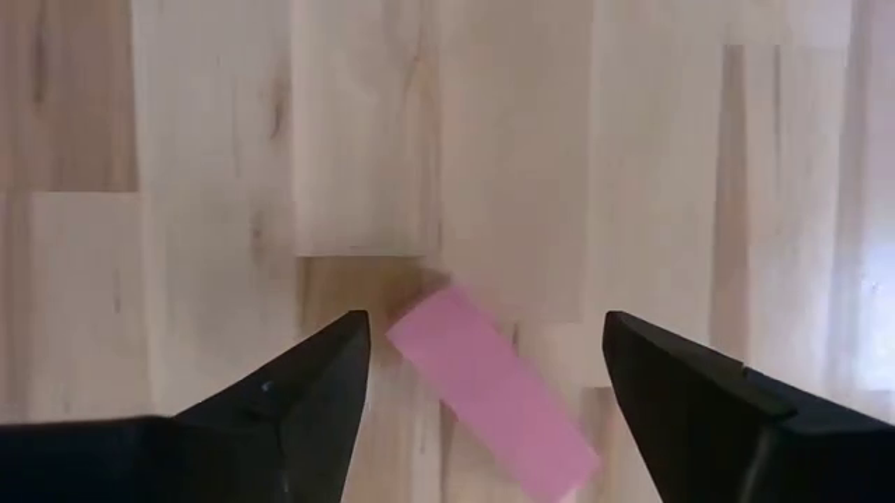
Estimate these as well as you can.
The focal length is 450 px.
- fingertips to the pink block @ (x=488, y=394): Left 0 mm; down 33 mm; forward 17 mm.
